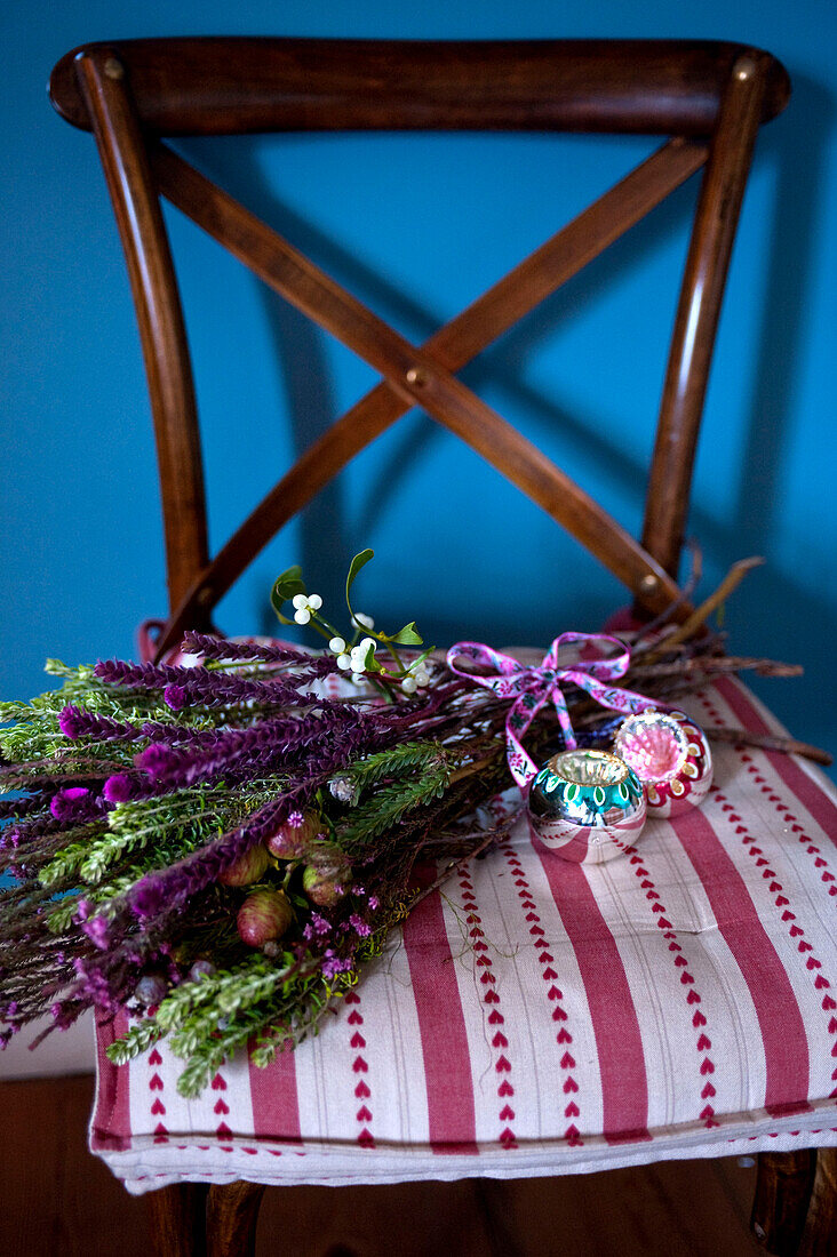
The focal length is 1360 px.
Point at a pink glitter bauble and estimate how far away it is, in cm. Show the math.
Pixel: (666, 759)
Edges: (639, 712), (692, 806)
Apparent size = √((692 − 639)² + (806 − 712)²) = 108 px
Real size ≈ 6.0 cm
Distance = focal length × real size / apparent size = 1360 × 6.0 / 108 = 75.6 cm
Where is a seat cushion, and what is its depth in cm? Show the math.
Pixel: (553, 1010)
Edges: (121, 1177), (836, 905)
Apparent size = √((836 − 121)² + (1177 − 905)²) = 765 px
Real size ≈ 36.4 cm
Distance = focal length × real size / apparent size = 1360 × 36.4 / 765 = 64.7 cm
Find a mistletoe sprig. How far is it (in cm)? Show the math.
Pixel: (355, 641)
Edges: (278, 577), (425, 686)
Apparent size = √((425 − 278)² + (686 − 577)²) = 183 px
Real size ≈ 9.4 cm
Distance = focal length × real size / apparent size = 1360 × 9.4 / 183 = 69.9 cm
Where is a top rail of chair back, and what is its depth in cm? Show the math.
Pixel: (422, 83)
Edges: (49, 88), (789, 88)
Apparent size = 789 − 49 = 740 px
Real size ≈ 46.3 cm
Distance = focal length × real size / apparent size = 1360 × 46.3 / 740 = 85.1 cm
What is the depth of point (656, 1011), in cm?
64.6
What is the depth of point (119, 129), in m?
0.829
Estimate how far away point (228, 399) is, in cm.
97.1
